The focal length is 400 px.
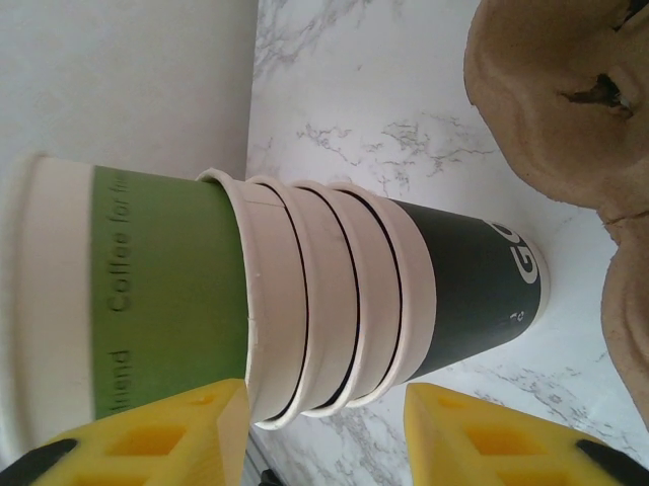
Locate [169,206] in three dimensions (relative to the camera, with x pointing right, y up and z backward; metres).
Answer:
(-0.039, 0.010, -0.100)

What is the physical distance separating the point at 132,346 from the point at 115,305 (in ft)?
0.033

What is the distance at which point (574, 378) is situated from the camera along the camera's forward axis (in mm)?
185

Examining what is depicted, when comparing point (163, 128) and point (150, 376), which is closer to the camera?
point (150, 376)

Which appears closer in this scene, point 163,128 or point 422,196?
point 422,196

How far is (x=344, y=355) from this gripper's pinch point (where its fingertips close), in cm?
2.4

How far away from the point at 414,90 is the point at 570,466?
0.258 meters

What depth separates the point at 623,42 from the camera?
150mm

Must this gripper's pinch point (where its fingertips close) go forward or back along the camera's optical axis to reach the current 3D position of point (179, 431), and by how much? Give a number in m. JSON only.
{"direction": "back", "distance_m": 0.023}

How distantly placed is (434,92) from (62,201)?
23.2cm

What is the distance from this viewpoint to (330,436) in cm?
36.4

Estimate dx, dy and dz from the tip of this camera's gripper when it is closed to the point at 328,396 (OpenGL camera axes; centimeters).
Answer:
(0.1, -1.0, -2.9)

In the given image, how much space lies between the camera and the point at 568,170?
130 millimetres

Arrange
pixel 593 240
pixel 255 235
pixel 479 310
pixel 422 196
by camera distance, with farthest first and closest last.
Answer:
pixel 422 196
pixel 593 240
pixel 479 310
pixel 255 235

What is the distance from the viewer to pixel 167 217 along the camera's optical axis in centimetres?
9.8

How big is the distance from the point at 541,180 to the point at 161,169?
51.0 cm

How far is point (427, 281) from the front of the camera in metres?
0.131

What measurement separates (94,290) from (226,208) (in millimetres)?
39

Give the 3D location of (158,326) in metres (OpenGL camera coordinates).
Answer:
(-0.038, -0.019, -0.092)

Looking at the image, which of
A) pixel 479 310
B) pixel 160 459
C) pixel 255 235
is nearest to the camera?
pixel 160 459

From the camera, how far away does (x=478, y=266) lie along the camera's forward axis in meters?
0.152

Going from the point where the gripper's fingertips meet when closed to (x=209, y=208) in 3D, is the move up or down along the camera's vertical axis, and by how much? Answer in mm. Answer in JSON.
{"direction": "up", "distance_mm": 46}

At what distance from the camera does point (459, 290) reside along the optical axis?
0.143 metres

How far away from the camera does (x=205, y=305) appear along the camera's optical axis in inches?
3.81

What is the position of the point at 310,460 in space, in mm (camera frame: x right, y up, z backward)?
(-13, -212, -393)

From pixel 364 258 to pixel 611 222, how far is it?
7.5cm

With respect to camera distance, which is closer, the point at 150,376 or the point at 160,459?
the point at 160,459
